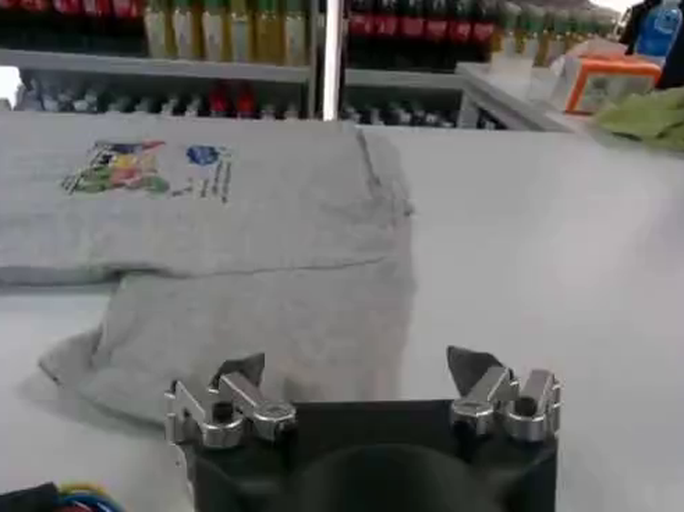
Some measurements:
Report the depth value at pixel x=212, y=110. (Unit: millimeters) -> It's 1365 millimetres away.
What's the camera's distance to pixel x=123, y=191 in millimeters? -> Around 417 millimetres.
depth of pixel x=255, y=278
(Unit: millimeters) -> About 320 millimetres.
I'd like to know the distance between pixel x=255, y=278 and pixel x=400, y=132. (Unit: millimeters) -> That's roughly 390 millimetres.
How do pixel x=400, y=132 and pixel x=165, y=241 compare, which is closer to the camera? -> That's pixel x=165, y=241.
Is pixel x=92, y=255 out past 100 millimetres from the camera? -> yes
Depth of pixel x=449, y=263 from the viewer in millimeters? -> About 357 millimetres.
So how far is pixel x=449, y=263 from pixel x=212, y=110 in millimeters? -> Best guess: 1192 millimetres.
